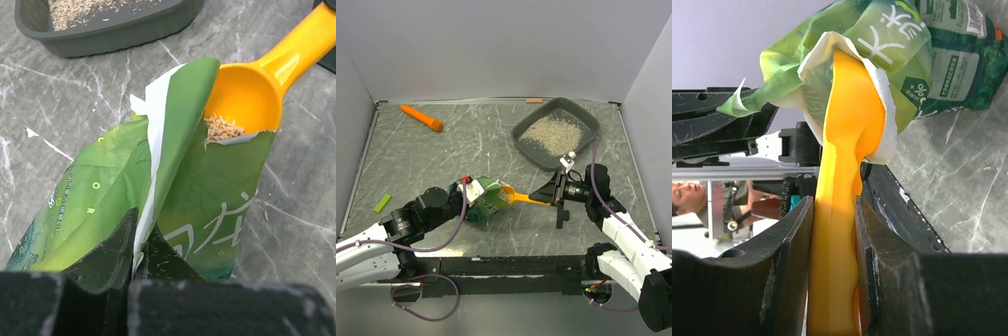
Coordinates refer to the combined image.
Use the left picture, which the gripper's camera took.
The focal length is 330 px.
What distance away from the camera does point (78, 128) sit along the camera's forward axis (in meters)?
0.417

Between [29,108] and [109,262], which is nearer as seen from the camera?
[109,262]

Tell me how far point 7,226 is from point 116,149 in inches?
10.74

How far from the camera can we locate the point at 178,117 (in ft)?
0.399

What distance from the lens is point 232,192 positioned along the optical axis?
180 millimetres

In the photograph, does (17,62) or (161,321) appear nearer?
(161,321)

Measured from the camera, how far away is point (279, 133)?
0.363 meters

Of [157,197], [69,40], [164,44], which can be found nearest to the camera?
[157,197]

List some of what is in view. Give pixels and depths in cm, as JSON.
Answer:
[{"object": "scoop", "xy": [249, 93], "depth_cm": 20.0}, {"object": "green bag", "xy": [98, 195], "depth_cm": 17.2}]

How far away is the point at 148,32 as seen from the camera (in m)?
0.422

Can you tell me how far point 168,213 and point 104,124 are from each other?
0.277 meters

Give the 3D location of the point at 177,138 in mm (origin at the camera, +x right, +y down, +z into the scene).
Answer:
(3, -11, 118)

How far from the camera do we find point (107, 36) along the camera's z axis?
1.365 ft

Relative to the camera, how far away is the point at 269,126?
0.643 ft

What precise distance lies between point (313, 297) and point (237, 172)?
148 mm

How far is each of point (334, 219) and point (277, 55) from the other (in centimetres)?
19.9

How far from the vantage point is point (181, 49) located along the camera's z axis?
1.427 ft

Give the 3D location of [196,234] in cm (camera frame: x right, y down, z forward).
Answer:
(1.5, 3.6, 17.6)
